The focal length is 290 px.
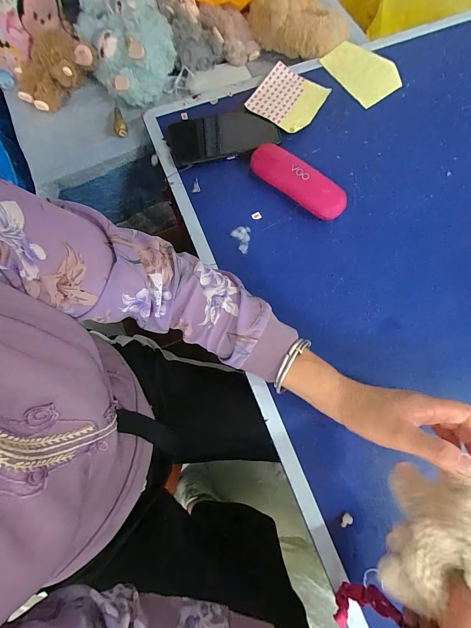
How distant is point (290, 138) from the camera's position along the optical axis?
45.5 centimetres

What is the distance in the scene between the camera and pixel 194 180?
0.432 metres

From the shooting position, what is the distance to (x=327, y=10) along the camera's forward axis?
1.641 ft

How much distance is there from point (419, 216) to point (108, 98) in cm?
53.6

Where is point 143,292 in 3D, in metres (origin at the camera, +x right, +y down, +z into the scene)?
(-0.092, -0.022, 0.292)

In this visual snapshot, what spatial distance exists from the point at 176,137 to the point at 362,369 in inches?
16.81

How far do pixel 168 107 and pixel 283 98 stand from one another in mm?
182

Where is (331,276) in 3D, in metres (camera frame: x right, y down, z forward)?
(0.133, -0.052, 0.405)

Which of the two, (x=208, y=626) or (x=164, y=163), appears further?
(x=164, y=163)

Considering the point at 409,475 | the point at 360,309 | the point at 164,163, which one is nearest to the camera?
the point at 409,475

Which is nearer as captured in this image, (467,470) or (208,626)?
(467,470)

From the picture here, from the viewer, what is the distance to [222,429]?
1.549ft

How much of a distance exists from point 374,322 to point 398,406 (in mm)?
145

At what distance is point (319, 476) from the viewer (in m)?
0.345

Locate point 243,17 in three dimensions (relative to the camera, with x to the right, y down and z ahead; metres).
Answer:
(0.013, -0.499, 0.494)

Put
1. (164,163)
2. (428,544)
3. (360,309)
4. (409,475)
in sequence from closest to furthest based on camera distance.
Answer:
(428,544) → (409,475) → (360,309) → (164,163)

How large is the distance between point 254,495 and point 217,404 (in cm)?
49.2

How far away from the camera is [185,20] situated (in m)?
0.445

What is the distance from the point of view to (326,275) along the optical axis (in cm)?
40.6

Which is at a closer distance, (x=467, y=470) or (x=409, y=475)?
(x=467, y=470)

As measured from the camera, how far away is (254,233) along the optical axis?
41.9 centimetres

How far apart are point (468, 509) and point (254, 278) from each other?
308 mm

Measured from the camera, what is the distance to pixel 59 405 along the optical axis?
25.0 cm
